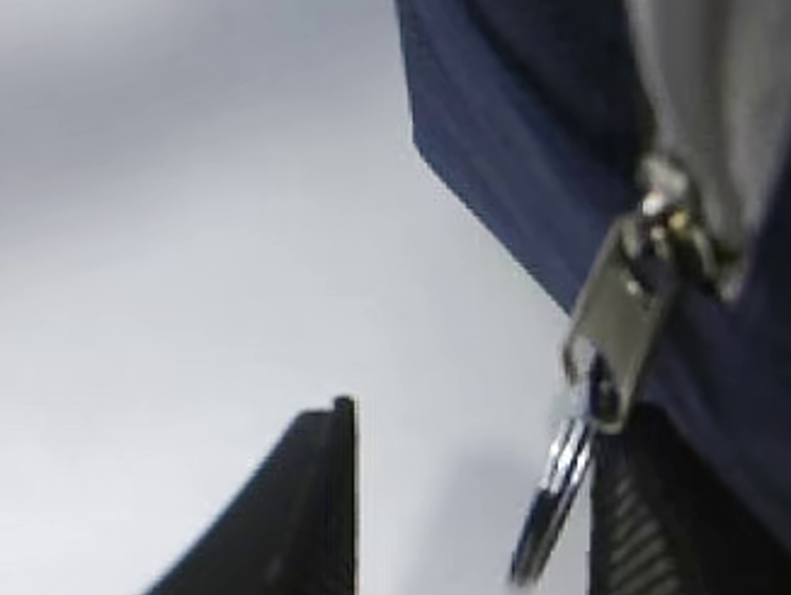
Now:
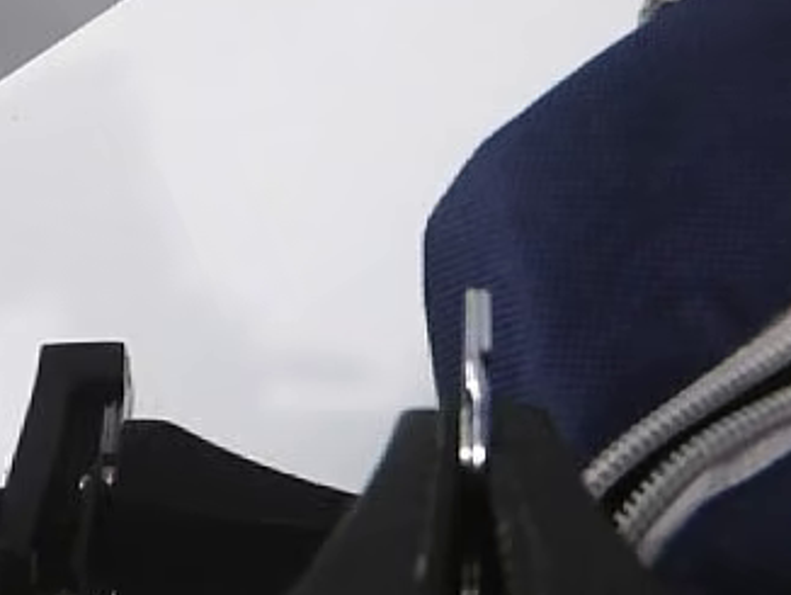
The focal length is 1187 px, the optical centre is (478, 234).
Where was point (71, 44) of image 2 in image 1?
out of view
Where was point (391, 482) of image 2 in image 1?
on the gripper
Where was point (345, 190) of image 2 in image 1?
out of view
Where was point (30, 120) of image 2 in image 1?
out of view
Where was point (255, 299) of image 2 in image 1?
out of view
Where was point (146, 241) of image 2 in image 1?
out of view
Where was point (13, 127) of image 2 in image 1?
out of view
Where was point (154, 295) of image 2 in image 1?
out of view
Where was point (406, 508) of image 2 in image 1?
on the gripper
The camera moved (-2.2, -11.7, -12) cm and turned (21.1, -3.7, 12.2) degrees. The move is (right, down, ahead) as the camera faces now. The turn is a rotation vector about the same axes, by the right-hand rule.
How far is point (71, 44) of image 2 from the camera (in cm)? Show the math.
Match in image 1: out of view, so can't triangulate
Depth by eye ≈ 77.4 cm
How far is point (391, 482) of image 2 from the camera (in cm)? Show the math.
Match in image 1: it moves with the camera, so can't triangulate
Depth by eye ≈ 9.8 cm
